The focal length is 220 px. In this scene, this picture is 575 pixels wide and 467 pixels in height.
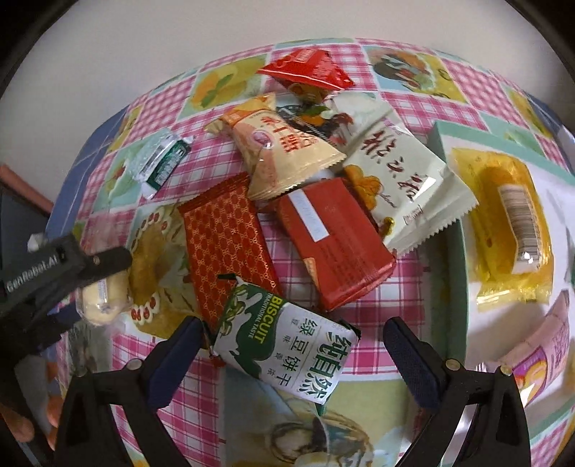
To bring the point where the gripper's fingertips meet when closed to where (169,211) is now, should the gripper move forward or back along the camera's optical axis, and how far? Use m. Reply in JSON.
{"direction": "forward", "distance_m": 0.040}

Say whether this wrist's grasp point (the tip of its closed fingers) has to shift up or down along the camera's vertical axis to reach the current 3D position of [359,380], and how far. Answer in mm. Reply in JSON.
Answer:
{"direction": "down", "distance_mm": 36}

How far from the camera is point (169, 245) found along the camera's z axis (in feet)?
0.52

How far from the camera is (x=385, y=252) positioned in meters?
0.10

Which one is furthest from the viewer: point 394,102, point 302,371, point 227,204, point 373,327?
point 394,102

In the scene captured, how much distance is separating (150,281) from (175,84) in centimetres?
33.7

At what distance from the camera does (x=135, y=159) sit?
173mm

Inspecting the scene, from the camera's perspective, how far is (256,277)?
4.90 inches

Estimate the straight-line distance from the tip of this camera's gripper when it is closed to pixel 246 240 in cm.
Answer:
5.2

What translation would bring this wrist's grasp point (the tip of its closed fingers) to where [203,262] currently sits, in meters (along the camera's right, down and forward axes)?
(-0.057, -0.030, 0.004)

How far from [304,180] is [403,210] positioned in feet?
0.22

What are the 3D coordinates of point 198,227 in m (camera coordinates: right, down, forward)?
(-0.062, -0.017, 0.140)

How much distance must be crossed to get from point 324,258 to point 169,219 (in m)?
0.14

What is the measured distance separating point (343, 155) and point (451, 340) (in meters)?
0.13

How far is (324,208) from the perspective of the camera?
113mm

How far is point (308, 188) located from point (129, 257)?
138mm

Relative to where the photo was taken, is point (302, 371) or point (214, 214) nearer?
point (302, 371)

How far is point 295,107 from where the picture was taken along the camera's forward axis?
0.18 meters

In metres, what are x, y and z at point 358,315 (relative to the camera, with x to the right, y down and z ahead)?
(0.038, 0.036, 0.117)

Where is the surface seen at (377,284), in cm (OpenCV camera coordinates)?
(4.5, 1.7, 10.8)

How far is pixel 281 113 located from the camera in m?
0.18

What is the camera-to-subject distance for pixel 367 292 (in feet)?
0.36

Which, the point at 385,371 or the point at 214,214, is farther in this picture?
the point at 214,214

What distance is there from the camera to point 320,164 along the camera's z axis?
5.13 inches

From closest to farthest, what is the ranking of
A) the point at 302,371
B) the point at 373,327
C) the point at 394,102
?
the point at 302,371, the point at 373,327, the point at 394,102

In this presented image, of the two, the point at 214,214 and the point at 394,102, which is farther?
the point at 394,102

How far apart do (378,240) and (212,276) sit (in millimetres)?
97
